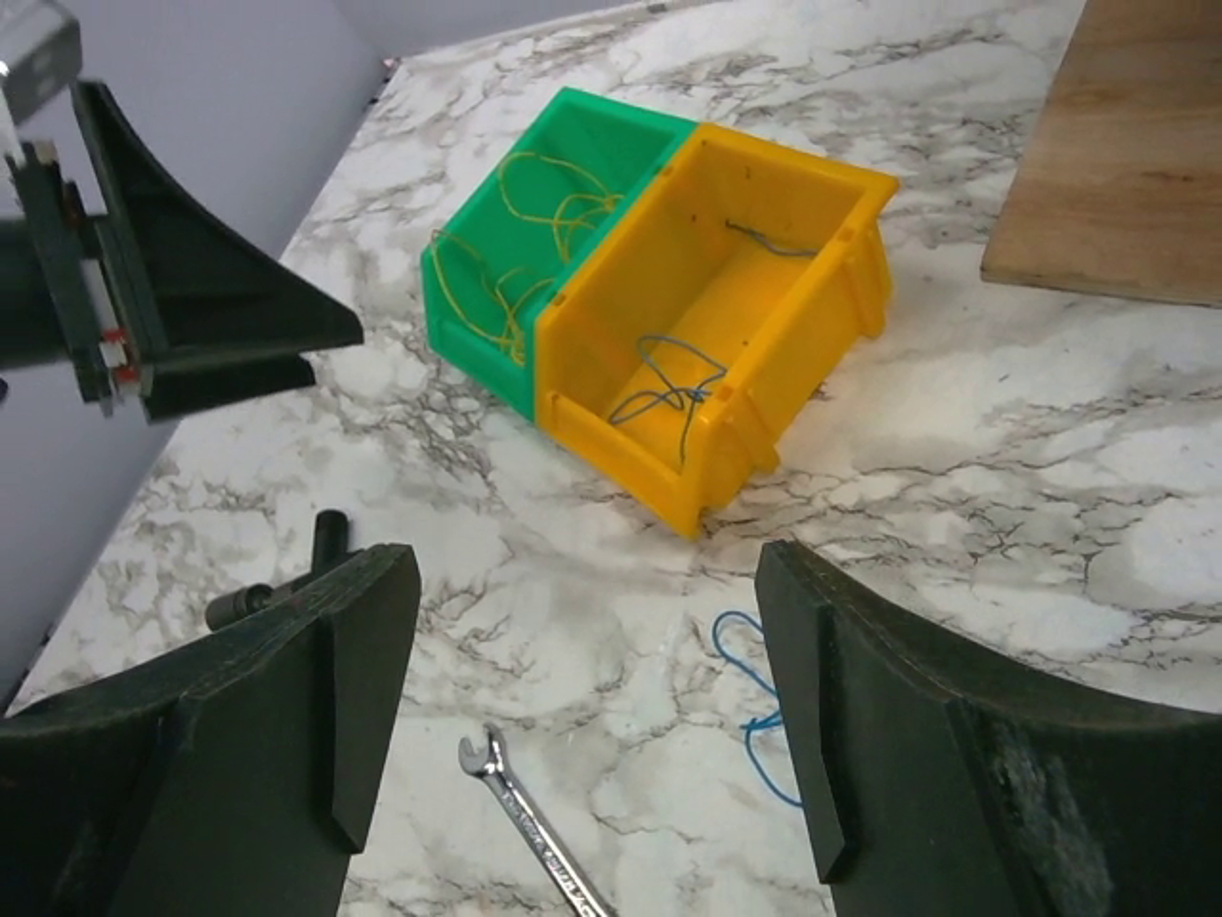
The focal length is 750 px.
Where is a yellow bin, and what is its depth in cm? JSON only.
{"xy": [739, 277], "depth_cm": 43.2}
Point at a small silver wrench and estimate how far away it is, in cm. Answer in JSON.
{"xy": [489, 765], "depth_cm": 37.3}
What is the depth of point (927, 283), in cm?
38.6
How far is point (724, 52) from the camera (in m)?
0.54
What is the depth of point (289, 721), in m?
0.09
